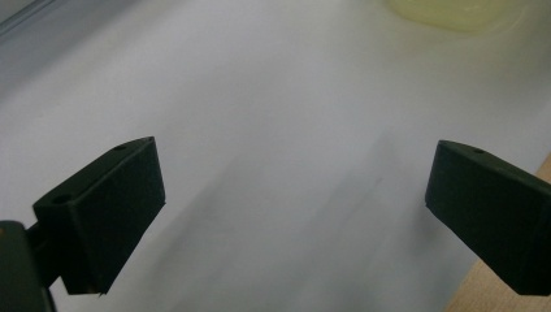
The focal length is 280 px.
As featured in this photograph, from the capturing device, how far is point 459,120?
128mm

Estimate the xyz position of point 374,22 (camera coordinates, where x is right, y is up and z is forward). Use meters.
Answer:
(0.053, 0.071, 0.150)

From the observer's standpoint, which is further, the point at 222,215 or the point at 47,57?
the point at 47,57

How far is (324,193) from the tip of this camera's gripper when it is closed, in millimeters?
19

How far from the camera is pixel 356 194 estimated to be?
118 millimetres

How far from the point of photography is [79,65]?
149 mm

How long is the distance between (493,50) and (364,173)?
96 mm

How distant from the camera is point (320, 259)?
109mm

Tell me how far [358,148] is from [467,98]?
2.34 inches

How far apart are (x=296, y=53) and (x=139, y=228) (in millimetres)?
110

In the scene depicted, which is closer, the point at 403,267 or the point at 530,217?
the point at 530,217

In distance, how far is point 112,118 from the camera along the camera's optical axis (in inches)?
5.37

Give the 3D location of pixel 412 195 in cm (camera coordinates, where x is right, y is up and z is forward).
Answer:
(5.7, -1.6, 11.7)

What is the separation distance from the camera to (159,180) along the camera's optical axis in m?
0.091

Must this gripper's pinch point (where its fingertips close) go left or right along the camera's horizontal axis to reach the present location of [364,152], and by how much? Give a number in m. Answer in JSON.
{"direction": "right", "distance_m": 0.029}

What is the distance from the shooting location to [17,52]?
15.4cm

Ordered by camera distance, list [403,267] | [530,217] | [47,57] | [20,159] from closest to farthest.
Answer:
1. [530,217]
2. [403,267]
3. [20,159]
4. [47,57]

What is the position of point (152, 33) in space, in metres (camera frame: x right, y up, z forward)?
(-0.068, 0.068, 0.155)

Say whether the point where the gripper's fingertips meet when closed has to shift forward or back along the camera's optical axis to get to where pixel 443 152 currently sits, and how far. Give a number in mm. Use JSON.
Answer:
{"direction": "back", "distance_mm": 27}

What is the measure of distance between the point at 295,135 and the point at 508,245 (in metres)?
0.084

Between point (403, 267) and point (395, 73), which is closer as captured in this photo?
point (403, 267)

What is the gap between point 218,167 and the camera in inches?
4.93

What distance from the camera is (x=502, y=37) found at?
0.143 m

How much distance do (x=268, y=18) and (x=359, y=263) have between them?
13.1cm

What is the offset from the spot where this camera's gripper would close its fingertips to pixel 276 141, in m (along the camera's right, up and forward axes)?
(-0.010, 0.009, 0.017)

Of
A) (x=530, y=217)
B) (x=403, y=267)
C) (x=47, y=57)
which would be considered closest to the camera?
(x=530, y=217)

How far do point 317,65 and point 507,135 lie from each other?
0.091 metres
